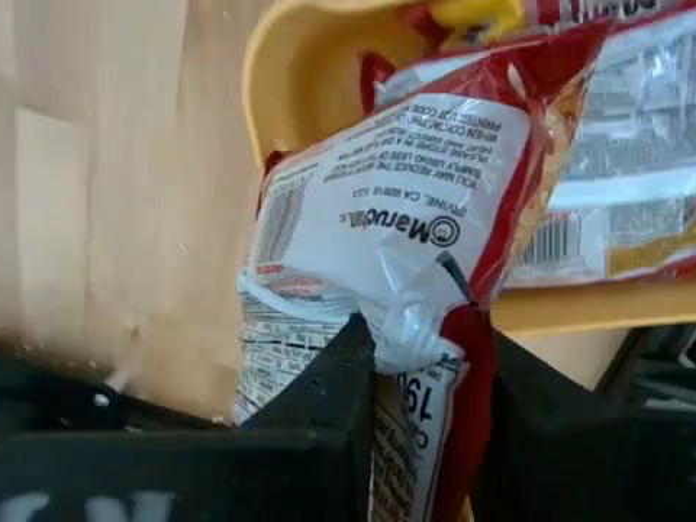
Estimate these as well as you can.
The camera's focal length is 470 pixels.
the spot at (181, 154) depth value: 26.9 cm.
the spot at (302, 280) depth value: 10.0 cm.
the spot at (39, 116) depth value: 27.1 cm.
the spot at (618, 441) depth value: 4.0 cm.
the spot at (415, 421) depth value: 7.8 cm.
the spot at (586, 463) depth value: 4.5 cm.
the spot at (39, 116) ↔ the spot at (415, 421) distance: 29.2 cm.
